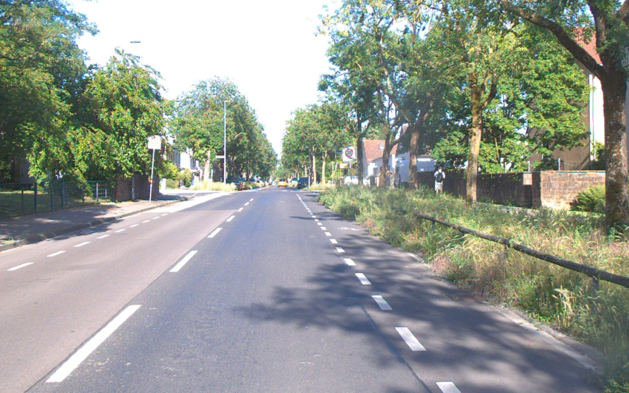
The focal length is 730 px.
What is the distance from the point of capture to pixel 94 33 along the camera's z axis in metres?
36.6

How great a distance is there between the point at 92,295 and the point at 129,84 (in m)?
28.8

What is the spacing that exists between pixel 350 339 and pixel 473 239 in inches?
187

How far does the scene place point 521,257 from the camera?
30.9 ft

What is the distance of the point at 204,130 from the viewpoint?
72.7m

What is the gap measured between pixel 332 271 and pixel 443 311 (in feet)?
11.2

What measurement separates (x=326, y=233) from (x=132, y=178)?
82.7 ft

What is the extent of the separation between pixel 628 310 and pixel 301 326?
2977mm

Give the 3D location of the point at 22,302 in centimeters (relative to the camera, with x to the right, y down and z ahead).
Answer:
(-334, 116, 834)

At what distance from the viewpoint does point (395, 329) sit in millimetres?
7123

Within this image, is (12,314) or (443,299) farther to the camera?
(443,299)

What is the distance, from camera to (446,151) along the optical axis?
4306 cm

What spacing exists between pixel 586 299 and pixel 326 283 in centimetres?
377

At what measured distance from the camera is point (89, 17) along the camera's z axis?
36.6 meters

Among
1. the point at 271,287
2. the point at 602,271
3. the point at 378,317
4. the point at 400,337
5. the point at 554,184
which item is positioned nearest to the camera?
the point at 400,337

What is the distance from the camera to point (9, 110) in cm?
2056

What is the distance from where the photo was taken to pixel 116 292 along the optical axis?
8.96 m

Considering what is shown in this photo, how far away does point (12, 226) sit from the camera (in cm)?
1997

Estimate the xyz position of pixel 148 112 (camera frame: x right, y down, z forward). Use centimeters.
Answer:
(-845, -404, 3693)

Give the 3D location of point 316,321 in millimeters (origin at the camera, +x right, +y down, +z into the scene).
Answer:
(23, 1180, 7325)

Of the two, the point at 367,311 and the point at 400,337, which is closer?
the point at 400,337

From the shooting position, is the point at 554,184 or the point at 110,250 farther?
the point at 554,184

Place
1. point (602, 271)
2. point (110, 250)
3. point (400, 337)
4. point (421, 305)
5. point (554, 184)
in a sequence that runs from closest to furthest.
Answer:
point (400, 337), point (602, 271), point (421, 305), point (110, 250), point (554, 184)
